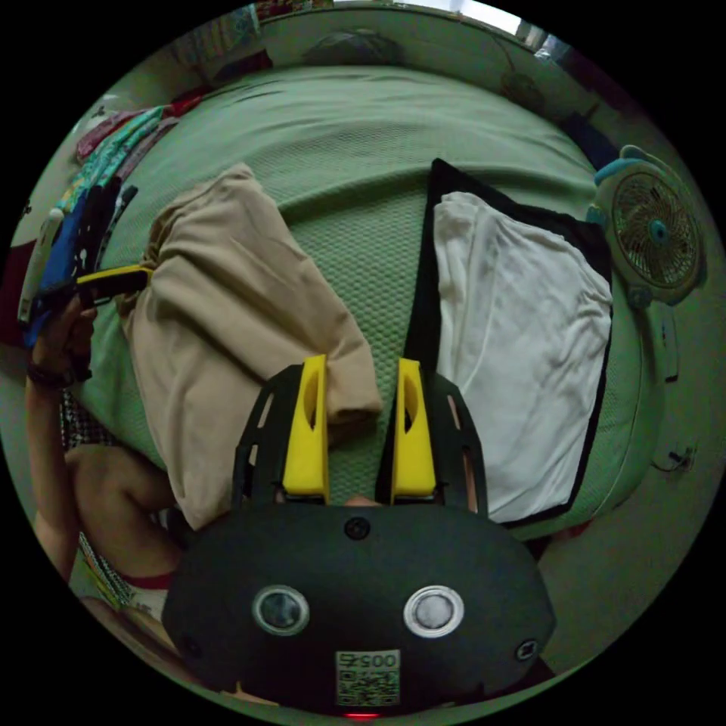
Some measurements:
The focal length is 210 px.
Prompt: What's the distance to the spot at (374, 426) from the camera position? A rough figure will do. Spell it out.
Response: eighteen centimetres

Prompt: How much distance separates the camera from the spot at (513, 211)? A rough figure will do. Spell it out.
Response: seventeen centimetres

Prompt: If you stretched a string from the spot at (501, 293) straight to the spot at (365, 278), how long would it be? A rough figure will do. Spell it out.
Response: thirteen centimetres

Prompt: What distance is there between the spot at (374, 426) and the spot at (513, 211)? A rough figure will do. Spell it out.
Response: twenty-nine centimetres

